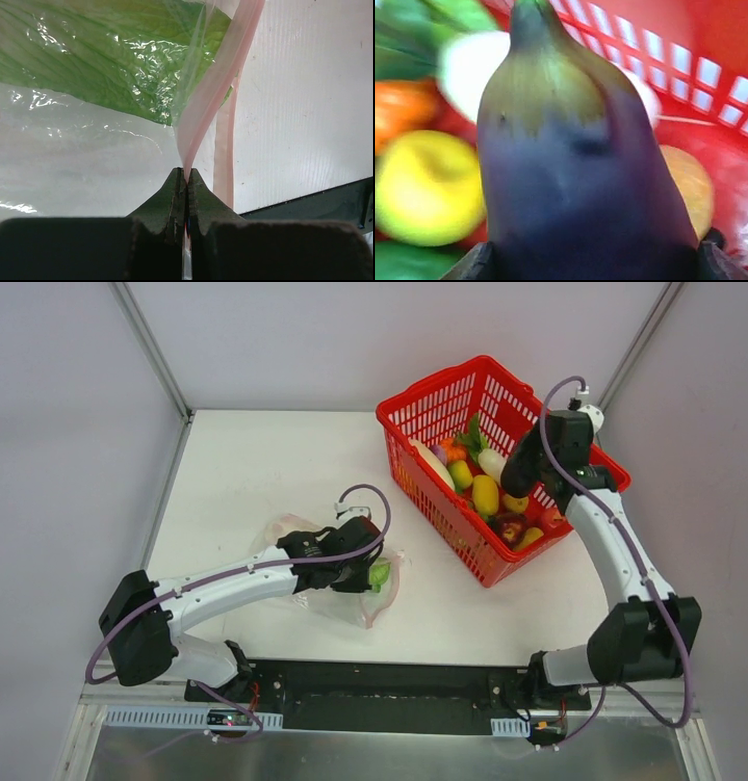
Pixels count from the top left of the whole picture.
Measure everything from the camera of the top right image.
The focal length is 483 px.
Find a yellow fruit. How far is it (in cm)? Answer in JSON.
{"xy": [426, 186], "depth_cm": 28.3}
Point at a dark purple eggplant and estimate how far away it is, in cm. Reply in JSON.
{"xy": [588, 192], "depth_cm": 11.4}
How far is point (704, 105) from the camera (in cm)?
27.7
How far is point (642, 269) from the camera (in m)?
0.120
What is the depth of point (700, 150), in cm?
31.1
